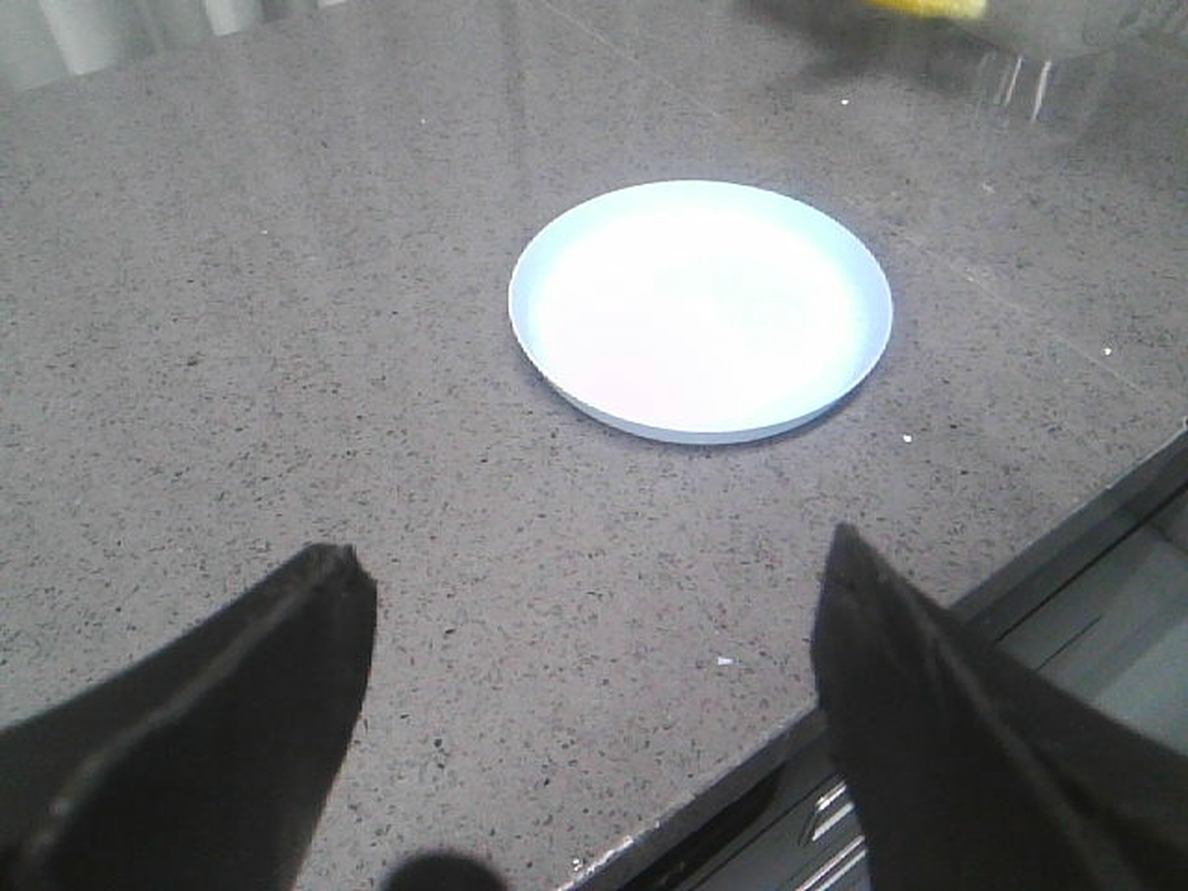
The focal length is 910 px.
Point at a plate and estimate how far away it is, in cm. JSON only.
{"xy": [695, 310], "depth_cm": 44.8}
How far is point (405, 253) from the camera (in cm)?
49.5
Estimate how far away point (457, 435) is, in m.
0.403
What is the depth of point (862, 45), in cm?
63.4
